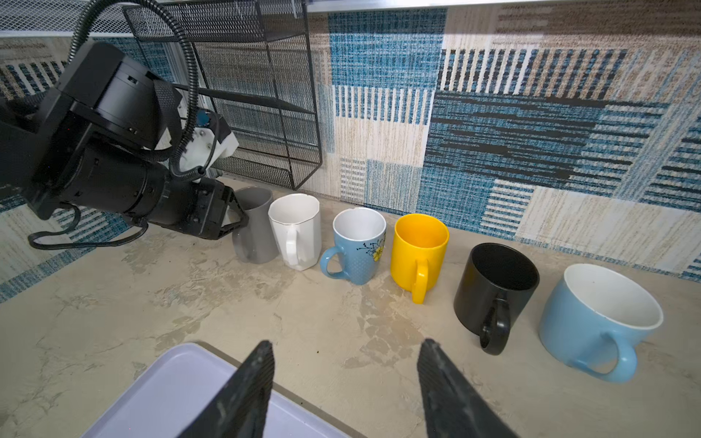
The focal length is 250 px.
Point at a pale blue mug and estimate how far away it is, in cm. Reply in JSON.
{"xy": [596, 314], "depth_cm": 25.8}
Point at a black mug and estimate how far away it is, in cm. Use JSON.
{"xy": [493, 287], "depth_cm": 30.1}
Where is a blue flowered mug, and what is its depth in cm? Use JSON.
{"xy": [358, 246], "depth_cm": 36.0}
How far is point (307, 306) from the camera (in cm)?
39.6
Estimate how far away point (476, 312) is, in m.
0.335
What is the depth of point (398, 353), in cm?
33.5
